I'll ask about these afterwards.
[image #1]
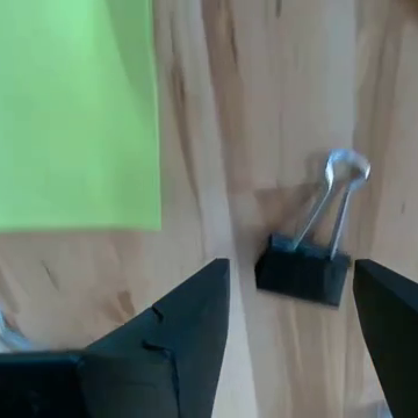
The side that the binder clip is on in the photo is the right.
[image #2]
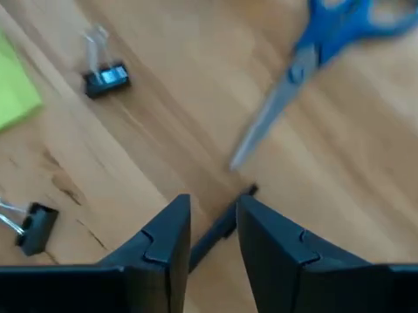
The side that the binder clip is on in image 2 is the left.
